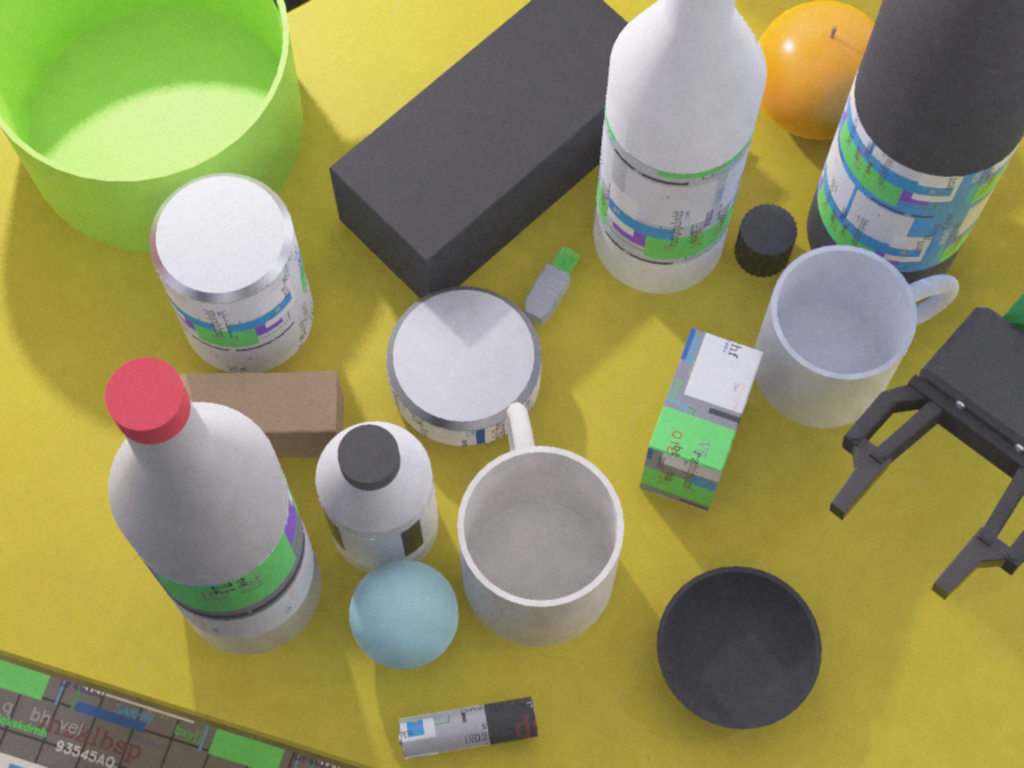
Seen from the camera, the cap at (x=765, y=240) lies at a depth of 1.010 m.
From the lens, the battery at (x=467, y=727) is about 0.925 m away.
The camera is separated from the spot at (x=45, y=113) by 1.068 m.
